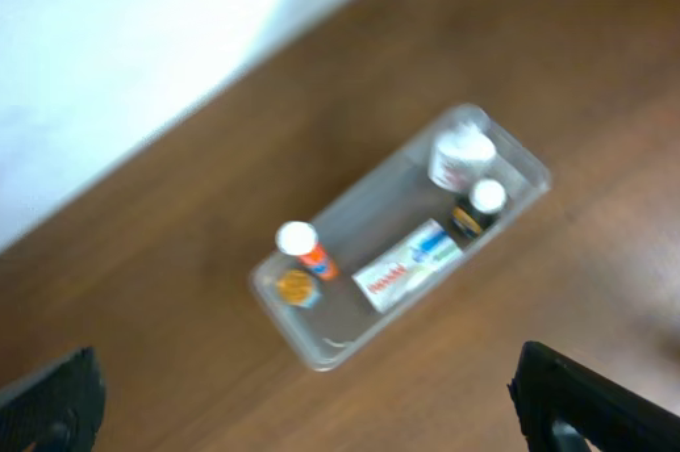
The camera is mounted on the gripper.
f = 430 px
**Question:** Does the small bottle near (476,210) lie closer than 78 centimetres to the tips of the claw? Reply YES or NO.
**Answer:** YES

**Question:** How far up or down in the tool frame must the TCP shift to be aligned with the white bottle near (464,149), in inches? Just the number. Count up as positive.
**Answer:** -2.6

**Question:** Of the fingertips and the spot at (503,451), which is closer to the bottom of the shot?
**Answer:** the spot at (503,451)

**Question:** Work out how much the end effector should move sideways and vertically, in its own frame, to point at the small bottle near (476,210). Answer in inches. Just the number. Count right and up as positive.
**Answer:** [6.8, -4.7]

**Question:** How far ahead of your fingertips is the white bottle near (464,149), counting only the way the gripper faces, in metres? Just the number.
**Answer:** 0.376

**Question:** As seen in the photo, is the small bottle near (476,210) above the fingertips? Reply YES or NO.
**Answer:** YES

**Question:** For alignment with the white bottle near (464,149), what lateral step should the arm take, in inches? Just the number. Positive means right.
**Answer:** 6.5

